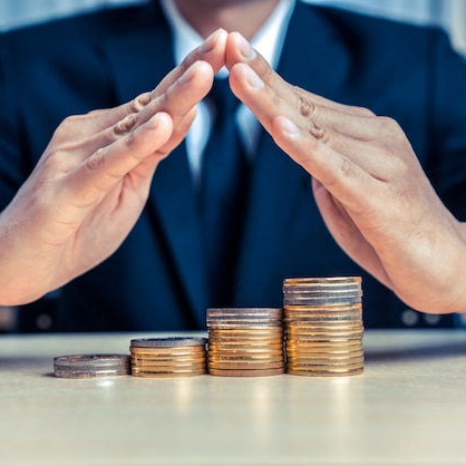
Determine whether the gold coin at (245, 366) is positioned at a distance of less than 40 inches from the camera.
Yes.
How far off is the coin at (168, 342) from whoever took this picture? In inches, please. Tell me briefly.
Along the camera's viewing axis, the coin at (168, 342) is 15.8 inches out.
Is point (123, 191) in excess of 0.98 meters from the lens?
No.
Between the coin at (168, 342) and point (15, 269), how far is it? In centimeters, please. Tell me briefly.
The Euclidean distance from point (15, 269) to the coin at (168, 342) measures 7.1 centimeters.
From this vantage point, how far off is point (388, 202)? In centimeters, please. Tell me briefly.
Point (388, 202) sits 40.9 centimeters from the camera.
